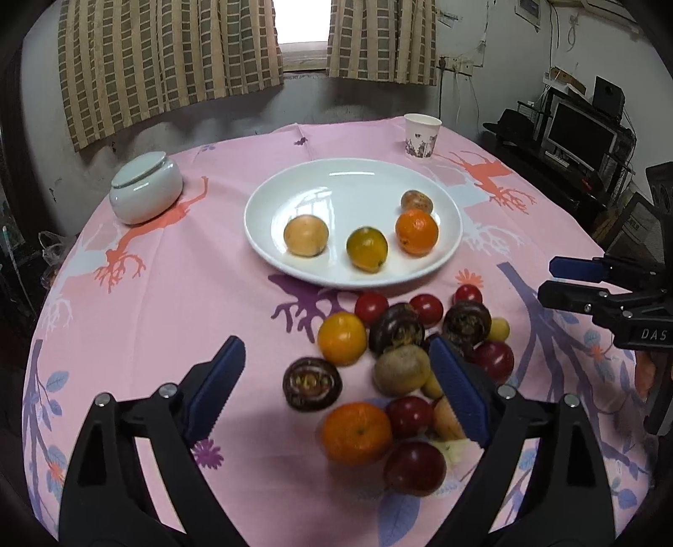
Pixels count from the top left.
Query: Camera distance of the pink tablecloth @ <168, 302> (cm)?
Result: 22.6 centimeters
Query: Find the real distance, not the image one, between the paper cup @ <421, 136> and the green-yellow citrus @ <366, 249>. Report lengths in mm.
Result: 312 millimeters
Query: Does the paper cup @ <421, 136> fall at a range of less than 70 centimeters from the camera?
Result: yes
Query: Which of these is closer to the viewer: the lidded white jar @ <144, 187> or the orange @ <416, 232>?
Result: the orange
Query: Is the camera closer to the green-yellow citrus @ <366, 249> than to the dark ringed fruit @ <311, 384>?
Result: no
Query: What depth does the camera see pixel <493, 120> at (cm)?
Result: 109.6 centimeters
